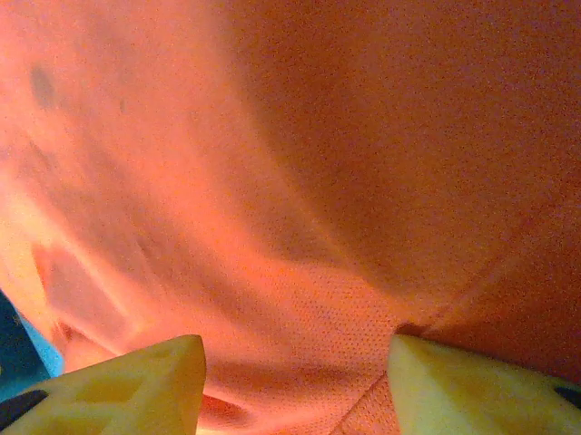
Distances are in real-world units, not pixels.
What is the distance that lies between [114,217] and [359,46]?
0.16 m

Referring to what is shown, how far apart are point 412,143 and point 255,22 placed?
4.9 centimetres

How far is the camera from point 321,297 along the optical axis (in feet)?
0.34

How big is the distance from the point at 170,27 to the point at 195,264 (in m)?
0.09

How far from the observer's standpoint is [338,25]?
0.07 m

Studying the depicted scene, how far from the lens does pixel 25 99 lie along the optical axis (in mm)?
208

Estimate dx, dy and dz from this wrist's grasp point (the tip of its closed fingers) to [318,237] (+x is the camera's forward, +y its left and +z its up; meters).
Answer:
(0.004, -0.006, 0.030)

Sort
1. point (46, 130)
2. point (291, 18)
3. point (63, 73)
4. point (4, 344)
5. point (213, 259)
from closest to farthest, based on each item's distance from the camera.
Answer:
1. point (291, 18)
2. point (213, 259)
3. point (63, 73)
4. point (46, 130)
5. point (4, 344)

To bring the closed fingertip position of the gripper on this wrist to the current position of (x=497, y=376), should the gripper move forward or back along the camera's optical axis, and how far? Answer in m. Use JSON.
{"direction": "back", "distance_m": 0.025}

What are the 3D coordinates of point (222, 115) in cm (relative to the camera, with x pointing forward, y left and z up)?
(10.5, 2.0, 3.1)

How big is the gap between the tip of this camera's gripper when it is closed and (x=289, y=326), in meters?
0.03

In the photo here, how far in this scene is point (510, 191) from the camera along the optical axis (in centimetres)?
6.4

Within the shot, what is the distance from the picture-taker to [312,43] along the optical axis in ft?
0.26

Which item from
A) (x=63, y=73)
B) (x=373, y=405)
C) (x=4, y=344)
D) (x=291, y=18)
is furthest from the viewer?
(x=4, y=344)

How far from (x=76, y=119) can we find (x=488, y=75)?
181 millimetres

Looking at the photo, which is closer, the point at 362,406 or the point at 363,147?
the point at 363,147

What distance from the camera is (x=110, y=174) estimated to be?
0.17m

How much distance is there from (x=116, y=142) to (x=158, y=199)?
0.03 m

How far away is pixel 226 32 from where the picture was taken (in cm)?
9.3

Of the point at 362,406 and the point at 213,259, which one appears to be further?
the point at 213,259

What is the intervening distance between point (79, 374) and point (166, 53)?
93mm

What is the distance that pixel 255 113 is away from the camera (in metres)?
0.10

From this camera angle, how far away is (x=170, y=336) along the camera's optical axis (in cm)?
18.3

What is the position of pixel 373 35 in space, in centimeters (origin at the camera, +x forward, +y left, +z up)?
(7.0, -1.6, 3.7)

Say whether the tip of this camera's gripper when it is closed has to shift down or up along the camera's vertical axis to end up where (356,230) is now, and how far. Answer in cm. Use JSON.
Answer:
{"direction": "up", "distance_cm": 3.2}

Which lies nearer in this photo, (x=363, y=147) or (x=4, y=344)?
(x=363, y=147)

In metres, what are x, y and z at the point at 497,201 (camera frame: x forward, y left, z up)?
(0.066, -0.039, 0.004)
